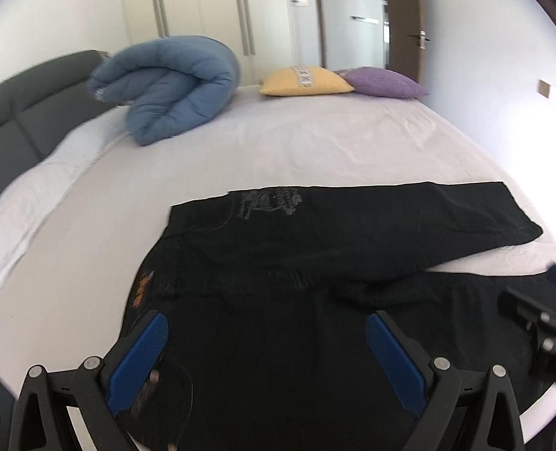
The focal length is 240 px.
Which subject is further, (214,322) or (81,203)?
(81,203)

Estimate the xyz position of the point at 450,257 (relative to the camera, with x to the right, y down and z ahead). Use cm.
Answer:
(25.6, 4.2, 28.3)

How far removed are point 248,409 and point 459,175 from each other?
594mm

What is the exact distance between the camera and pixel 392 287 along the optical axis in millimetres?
264

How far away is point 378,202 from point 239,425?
0.370 meters

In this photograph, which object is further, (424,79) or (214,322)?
(424,79)

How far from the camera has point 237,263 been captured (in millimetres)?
313

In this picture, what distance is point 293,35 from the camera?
1716 mm

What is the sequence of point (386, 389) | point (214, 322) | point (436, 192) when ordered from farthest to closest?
point (436, 192)
point (214, 322)
point (386, 389)

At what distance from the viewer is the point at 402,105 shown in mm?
770

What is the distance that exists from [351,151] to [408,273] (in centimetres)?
34.4

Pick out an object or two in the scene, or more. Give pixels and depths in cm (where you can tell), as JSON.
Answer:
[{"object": "grey headboard", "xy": [3, 127]}, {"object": "yellow cushion", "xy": [305, 82], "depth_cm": 87.0}, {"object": "purple cushion", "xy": [383, 82], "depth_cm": 82.9}, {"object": "rolled blue duvet", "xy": [171, 92], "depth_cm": 66.9}]

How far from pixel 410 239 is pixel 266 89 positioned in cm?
86.4

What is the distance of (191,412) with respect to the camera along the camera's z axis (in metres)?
0.177

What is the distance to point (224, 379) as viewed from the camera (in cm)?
20.7

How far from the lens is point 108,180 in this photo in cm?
54.6

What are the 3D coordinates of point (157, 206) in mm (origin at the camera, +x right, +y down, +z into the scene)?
(-239, -40, 432)

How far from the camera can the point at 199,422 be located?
0.556 feet
